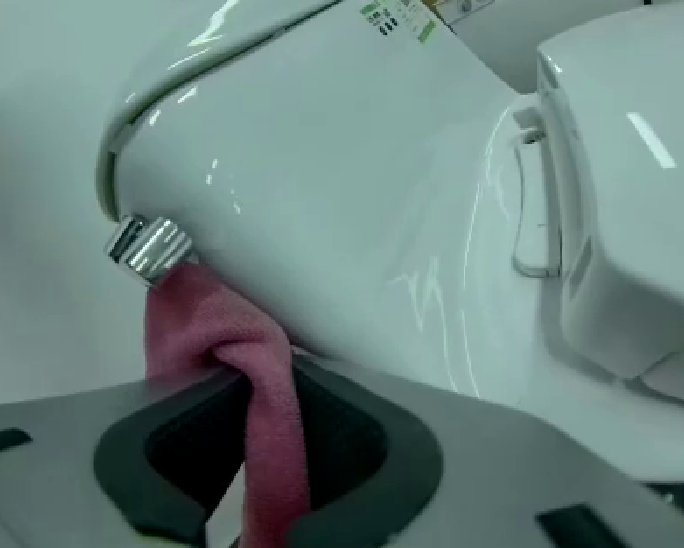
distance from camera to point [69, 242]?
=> 22.0 cm
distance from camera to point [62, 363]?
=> 22.0 cm
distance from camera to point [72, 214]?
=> 21.9 cm
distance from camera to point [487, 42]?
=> 62.2 cm
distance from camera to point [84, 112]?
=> 20.7 cm
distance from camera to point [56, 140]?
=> 18.8 cm
